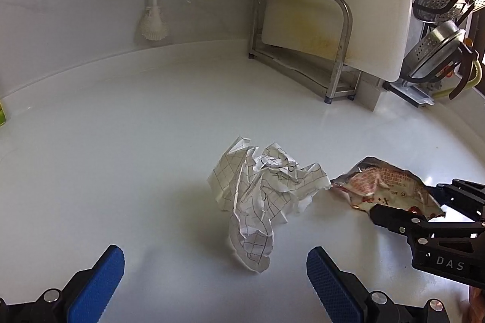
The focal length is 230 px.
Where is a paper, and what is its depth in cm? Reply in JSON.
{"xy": [265, 186], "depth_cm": 14.6}
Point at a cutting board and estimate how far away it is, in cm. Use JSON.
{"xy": [305, 23], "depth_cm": 29.0}
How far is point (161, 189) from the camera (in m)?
0.19
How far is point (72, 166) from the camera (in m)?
0.20
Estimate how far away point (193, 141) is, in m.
0.23
